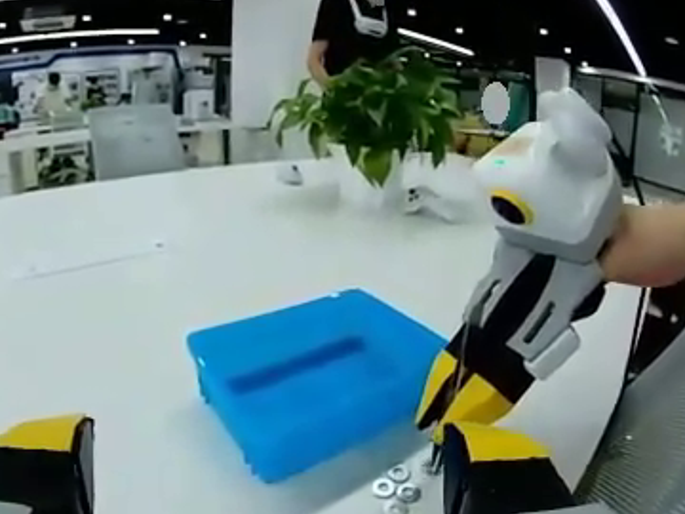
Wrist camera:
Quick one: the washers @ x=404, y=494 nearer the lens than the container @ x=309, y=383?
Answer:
yes
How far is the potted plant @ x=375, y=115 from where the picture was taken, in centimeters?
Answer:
about 67 cm
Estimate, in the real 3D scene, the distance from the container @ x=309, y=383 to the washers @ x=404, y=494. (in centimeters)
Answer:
about 12 cm
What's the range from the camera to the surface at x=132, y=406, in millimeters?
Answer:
about 261 mm
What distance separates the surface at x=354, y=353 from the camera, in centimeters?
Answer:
about 36 cm
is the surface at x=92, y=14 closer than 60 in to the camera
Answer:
no
